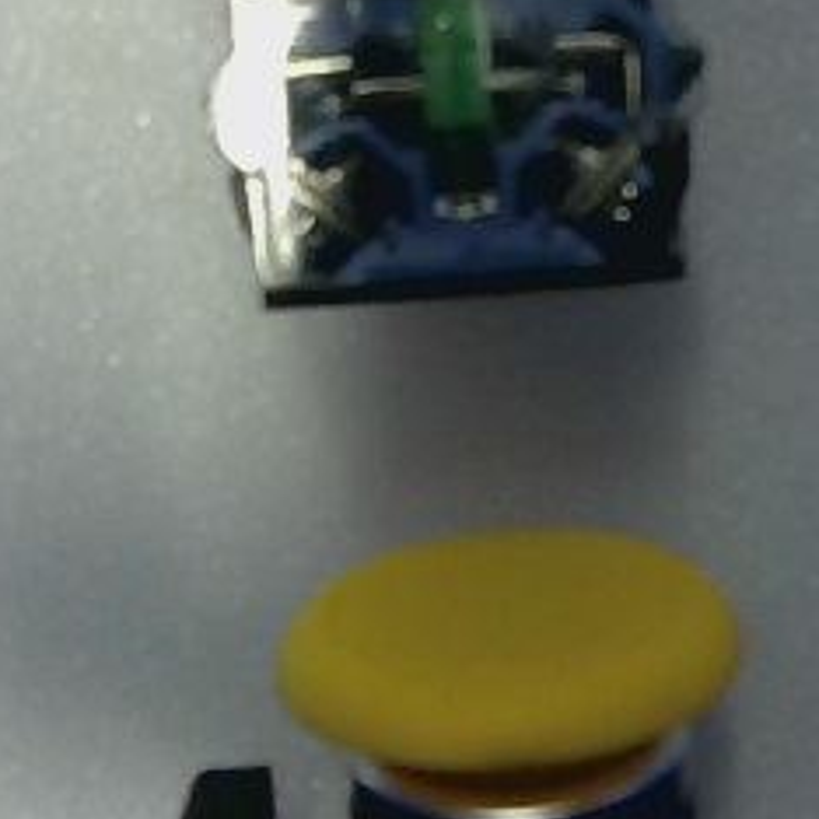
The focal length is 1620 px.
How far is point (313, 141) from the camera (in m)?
0.12
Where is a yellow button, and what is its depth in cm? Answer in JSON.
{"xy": [502, 649], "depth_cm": 12.8}
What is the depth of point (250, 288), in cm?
15.0
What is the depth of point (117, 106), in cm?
14.7
